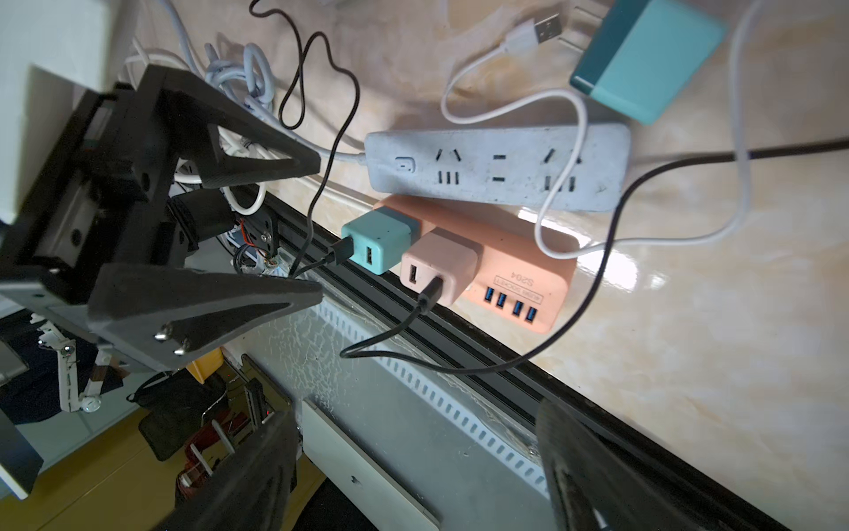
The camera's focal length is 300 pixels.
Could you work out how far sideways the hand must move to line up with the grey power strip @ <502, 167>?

right by 53 millimeters

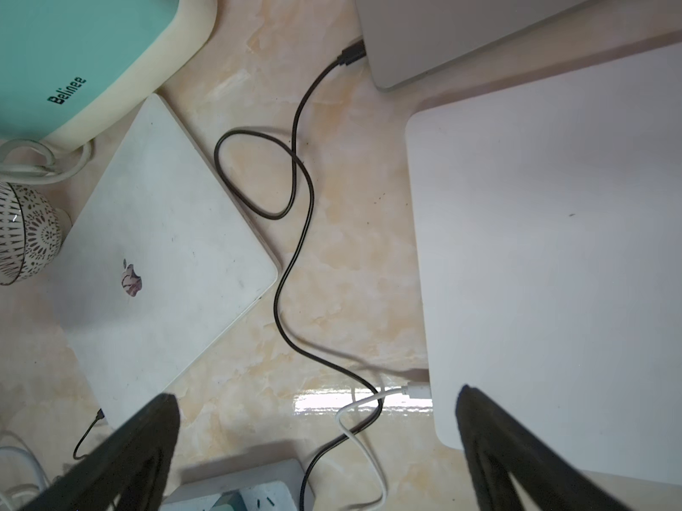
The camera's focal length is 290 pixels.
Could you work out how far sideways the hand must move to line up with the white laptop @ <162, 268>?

left by 158 millimeters

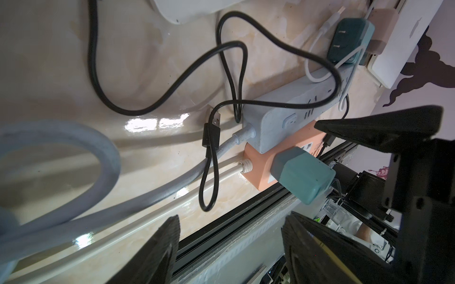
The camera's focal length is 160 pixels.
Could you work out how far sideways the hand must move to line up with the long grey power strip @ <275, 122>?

right by 41 millimeters

